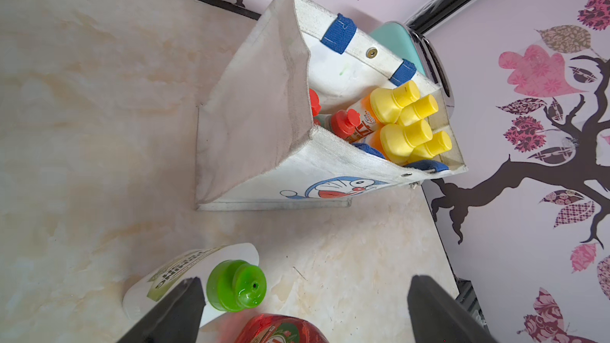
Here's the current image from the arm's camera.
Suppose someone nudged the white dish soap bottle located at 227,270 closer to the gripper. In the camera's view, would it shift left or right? right
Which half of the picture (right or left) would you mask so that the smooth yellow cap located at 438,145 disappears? right
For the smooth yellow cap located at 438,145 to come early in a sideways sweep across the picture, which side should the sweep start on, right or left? right
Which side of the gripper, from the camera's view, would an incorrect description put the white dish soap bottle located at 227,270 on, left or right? right
